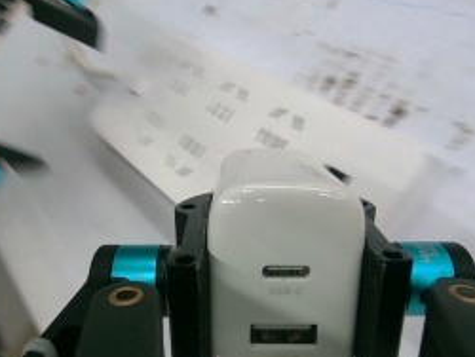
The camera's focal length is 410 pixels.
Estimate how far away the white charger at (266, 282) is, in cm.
8.1
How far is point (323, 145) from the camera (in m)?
0.191
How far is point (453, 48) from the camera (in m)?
0.209
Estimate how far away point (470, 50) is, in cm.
20.4
